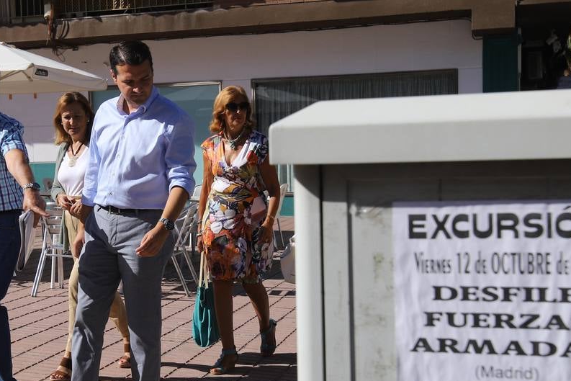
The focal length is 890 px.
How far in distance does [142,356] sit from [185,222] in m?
4.12

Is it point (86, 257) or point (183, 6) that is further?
point (183, 6)

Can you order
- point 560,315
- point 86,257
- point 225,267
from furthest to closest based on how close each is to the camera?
point 225,267
point 86,257
point 560,315

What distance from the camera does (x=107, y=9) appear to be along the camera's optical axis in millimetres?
17225

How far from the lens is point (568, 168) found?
1546 mm

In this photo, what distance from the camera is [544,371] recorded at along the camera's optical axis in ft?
5.22

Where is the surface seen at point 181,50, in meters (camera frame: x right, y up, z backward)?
(-2.00, 2.69, -17.05)

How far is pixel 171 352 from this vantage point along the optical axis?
594cm

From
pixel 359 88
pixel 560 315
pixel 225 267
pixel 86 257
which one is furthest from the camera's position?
pixel 359 88

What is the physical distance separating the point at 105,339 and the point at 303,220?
16.1 ft

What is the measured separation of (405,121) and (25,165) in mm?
3134

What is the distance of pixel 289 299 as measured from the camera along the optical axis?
8.00m

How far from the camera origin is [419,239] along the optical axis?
162 centimetres

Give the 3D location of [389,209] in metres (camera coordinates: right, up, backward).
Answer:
(0.19, -0.04, -1.63)

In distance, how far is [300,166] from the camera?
5.40 ft

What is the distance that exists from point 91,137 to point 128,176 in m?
0.32

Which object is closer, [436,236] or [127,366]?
[436,236]

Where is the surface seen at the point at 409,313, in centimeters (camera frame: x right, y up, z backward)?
(22, -22, -162)

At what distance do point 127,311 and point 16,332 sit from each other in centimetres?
289

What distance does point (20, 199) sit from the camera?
14.7 ft

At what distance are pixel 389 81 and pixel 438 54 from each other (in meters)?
0.96

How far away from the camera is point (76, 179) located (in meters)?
5.98
